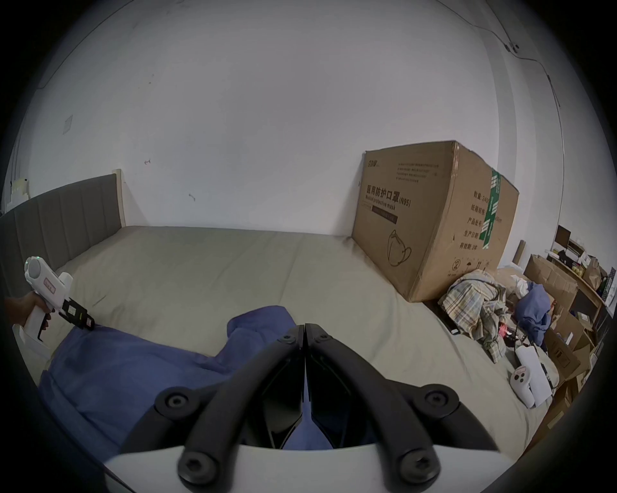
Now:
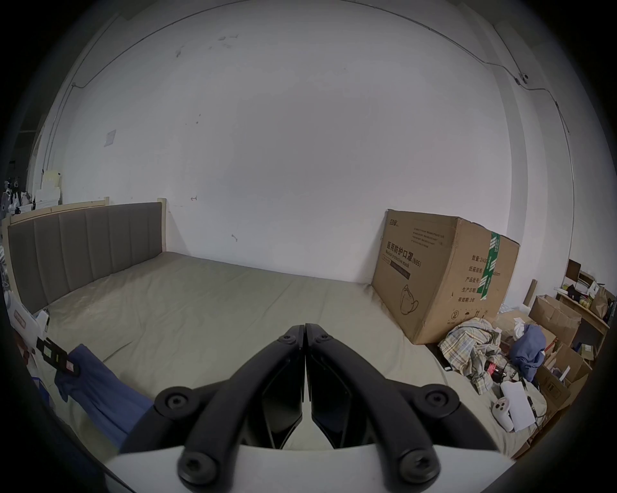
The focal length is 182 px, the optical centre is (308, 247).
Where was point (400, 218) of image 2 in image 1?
[380, 156]
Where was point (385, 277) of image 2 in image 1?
[366, 225]
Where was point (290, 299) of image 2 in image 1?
[254, 256]
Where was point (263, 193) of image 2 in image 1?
[220, 142]
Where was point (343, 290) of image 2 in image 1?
[318, 243]
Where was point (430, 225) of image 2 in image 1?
[419, 156]
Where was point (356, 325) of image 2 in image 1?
[336, 282]
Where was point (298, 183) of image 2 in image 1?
[258, 126]
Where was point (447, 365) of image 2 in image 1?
[454, 327]
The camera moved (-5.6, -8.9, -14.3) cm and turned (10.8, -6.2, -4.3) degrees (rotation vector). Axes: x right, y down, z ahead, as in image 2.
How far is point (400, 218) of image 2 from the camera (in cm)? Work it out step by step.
Match in image 1: (380, 156)
Lens distortion: too large to triangulate
Depth by eye ~ 89.1 cm
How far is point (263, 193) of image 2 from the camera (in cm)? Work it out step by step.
Match in image 1: (220, 142)
Lens distortion: too large to triangulate
Depth by eye ~ 104.4 cm
